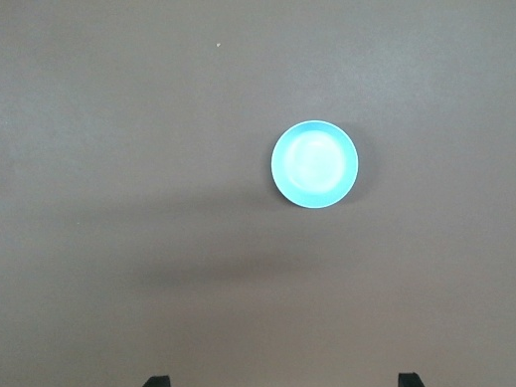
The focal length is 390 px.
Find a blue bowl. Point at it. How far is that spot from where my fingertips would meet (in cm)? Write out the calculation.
Where the fingertips would meet: at (285, 380), depth ≈ 16.4 cm
Blue bowl: at (315, 161), depth ≈ 57.3 cm
Ahead = object depth - fingertip depth = 57.3 - 16.4 = 40.9 cm
Right of the fingertips ≈ 1.8 cm
Down from the fingertips ≈ -17.7 cm
Straight-line distance = √(ahead² + right² + down²) = √(40.9² + 1.8² + (-17.7)²) = 44.6 cm
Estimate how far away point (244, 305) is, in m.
0.643
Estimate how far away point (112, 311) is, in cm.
64.9
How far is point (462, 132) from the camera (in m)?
0.567
